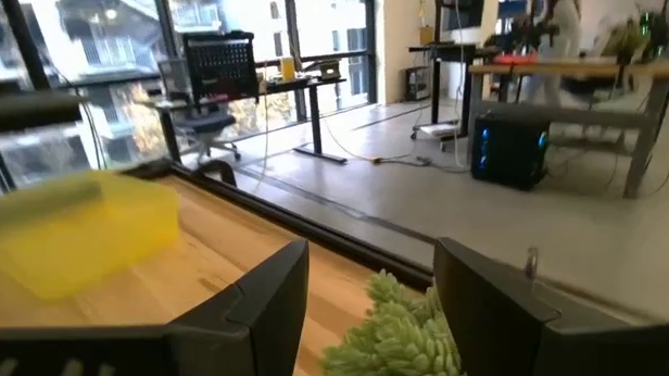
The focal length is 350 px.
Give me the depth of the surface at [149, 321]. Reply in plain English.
The distance between the lens and the surface at [149, 321] is 0.33 m.
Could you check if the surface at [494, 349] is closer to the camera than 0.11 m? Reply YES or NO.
YES.
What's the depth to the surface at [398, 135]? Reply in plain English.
The camera depth at the surface at [398, 135] is 3.37 m.
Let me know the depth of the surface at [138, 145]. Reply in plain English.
The camera sees the surface at [138, 145] at a depth of 2.74 m.
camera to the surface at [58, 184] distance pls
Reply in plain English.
The distance between the camera and the surface at [58, 184] comes out to 0.57 m.
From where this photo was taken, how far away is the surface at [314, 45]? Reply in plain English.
The camera is separated from the surface at [314, 45] by 3.43 m.
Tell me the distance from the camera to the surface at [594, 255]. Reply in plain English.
Along the camera's viewing axis, the surface at [594, 255] is 1.60 m out.
